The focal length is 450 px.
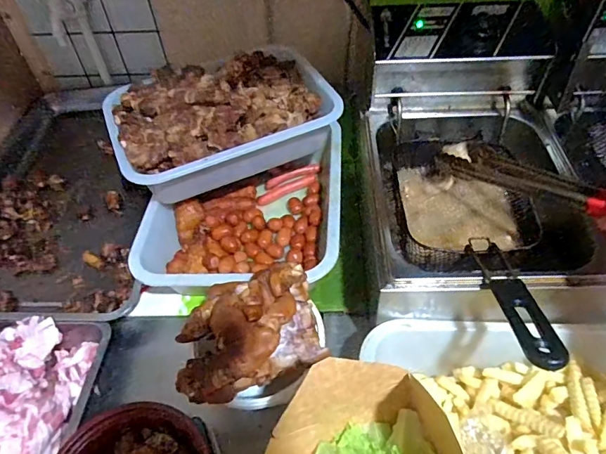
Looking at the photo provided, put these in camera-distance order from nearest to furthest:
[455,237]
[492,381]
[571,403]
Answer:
[571,403]
[492,381]
[455,237]

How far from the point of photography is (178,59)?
1.04 m

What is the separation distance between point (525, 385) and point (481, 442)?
0.295 ft

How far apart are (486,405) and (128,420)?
16.59 inches

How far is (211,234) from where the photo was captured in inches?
29.01

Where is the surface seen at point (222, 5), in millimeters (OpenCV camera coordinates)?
(-177, -486, 984)

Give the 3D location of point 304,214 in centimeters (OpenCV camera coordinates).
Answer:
(0.3, -2.1, 77.0)

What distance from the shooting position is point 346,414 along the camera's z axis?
439mm

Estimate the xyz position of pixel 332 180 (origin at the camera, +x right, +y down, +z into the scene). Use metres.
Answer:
(0.046, -0.074, 0.711)

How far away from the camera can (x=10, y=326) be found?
64.0cm

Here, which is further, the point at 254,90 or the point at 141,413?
the point at 254,90

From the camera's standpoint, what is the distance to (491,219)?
2.185ft

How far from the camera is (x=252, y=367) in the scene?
487mm

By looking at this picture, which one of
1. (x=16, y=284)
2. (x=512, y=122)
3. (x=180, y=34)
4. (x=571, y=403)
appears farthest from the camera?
(x=180, y=34)

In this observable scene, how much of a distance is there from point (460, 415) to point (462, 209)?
295 millimetres

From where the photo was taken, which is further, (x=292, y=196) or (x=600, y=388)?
(x=292, y=196)

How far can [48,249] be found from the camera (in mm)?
773

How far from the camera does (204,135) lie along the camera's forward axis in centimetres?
64.7

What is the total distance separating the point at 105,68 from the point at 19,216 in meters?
0.41

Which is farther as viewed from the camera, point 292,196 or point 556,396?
point 292,196

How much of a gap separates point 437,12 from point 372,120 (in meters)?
0.18

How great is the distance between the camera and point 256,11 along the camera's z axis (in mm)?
988

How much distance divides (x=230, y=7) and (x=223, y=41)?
7.6cm
